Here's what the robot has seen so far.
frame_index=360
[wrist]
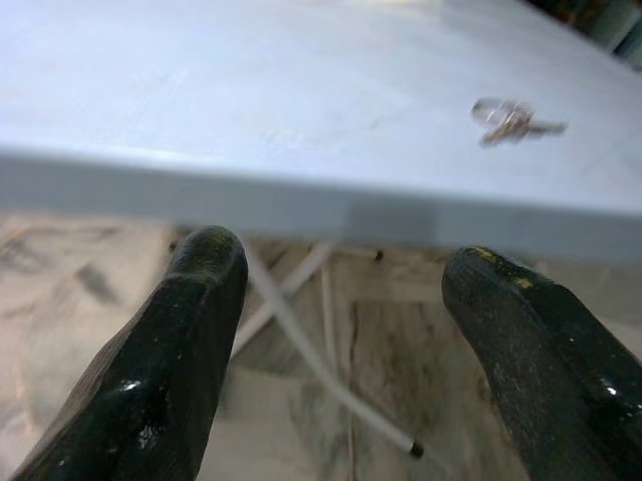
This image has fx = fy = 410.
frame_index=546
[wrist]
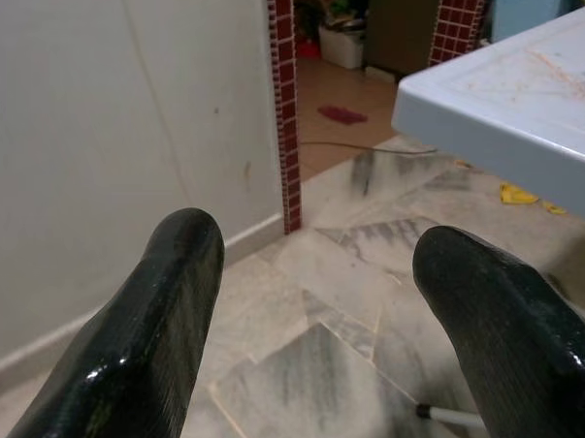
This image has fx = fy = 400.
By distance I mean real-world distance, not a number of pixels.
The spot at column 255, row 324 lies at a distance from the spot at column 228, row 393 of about 19.0 centimetres.
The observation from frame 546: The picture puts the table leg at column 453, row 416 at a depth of 80.5 centimetres.
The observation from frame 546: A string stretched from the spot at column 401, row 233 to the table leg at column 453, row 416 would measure 59.1 centimetres.
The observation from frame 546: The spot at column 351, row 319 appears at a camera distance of 103.3 centimetres.
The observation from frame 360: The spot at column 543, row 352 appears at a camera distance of 6.6 centimetres.
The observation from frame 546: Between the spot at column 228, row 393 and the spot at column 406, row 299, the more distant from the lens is the spot at column 406, row 299.
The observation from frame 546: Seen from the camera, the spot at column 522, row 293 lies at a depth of 7.1 centimetres.
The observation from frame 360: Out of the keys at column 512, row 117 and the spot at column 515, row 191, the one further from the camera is the keys at column 512, row 117.
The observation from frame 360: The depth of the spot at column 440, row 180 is 22.1 centimetres.
